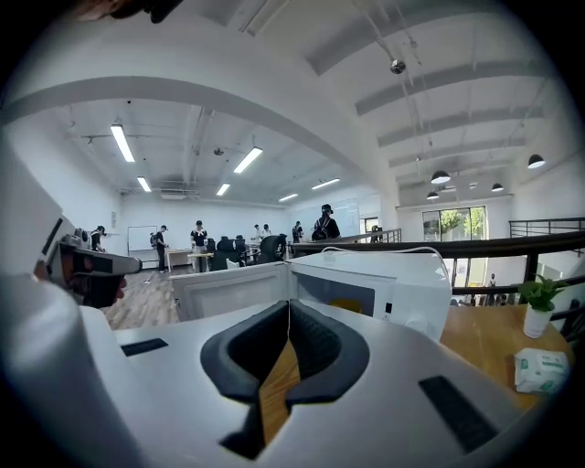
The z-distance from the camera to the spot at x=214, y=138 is 2.8 m.
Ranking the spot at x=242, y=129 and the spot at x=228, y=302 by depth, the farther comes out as the spot at x=242, y=129.
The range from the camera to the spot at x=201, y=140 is 2.6 m.
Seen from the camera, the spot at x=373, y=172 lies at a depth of 2.8 m.
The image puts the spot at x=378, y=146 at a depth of 3.4 m.
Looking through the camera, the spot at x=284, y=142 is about 3.5 m away.
